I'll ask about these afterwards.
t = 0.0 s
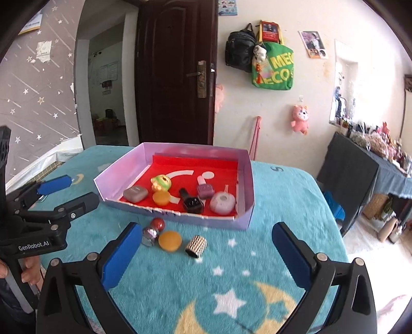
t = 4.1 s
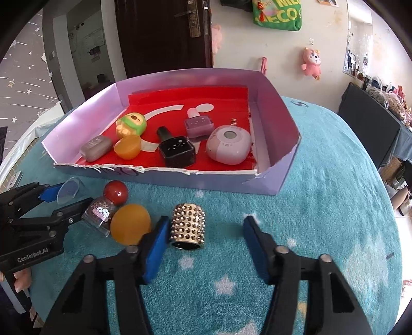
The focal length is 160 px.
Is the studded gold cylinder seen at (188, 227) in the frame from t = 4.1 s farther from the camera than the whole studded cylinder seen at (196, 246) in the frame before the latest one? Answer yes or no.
No.

